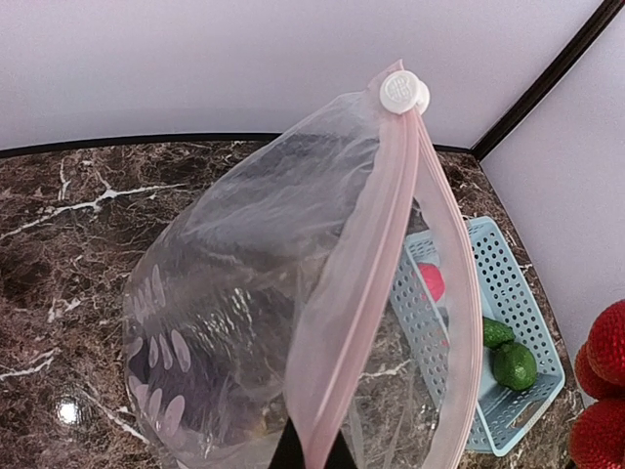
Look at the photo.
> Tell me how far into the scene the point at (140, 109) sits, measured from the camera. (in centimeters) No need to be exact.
about 41 centimetres
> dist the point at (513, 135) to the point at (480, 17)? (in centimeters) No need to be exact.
about 36 centimetres
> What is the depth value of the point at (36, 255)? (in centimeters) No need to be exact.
about 30 centimetres
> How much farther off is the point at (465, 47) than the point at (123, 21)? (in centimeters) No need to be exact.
about 17 centimetres
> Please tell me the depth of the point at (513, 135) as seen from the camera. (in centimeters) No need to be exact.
about 68 centimetres
